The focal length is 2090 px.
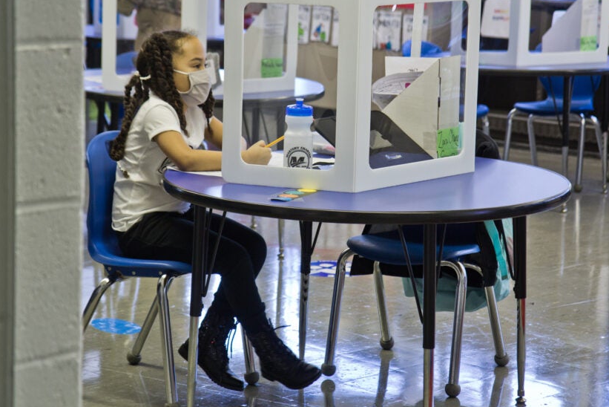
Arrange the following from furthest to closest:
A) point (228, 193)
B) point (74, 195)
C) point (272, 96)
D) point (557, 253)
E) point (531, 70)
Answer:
point (531, 70)
point (557, 253)
point (272, 96)
point (228, 193)
point (74, 195)

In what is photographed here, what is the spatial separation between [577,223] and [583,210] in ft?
1.87

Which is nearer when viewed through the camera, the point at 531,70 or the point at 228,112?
the point at 228,112

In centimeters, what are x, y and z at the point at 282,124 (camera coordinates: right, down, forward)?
(-6, -21, 550)

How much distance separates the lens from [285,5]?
8185 millimetres

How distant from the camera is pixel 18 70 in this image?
267cm

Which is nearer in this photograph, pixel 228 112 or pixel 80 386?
pixel 80 386

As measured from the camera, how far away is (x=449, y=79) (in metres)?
5.52

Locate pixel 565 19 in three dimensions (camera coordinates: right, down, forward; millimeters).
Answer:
(1465, -1030, 11756)

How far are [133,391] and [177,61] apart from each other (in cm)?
96

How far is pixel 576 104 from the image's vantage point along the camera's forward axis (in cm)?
1213

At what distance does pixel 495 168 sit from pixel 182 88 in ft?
3.06

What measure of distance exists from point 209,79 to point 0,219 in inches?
137

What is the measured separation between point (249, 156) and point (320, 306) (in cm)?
236

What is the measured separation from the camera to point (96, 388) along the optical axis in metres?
6.03

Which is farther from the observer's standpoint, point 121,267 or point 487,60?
point 487,60

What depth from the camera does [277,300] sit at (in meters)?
7.86

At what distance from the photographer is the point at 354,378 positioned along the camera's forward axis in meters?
6.31

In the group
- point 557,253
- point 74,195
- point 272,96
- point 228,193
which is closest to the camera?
point 74,195

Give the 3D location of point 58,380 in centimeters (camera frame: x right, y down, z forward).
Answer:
(-34, 25, 290)

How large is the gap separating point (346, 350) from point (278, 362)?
105 cm

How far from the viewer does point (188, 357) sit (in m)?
5.56

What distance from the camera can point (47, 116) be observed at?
2.76 m
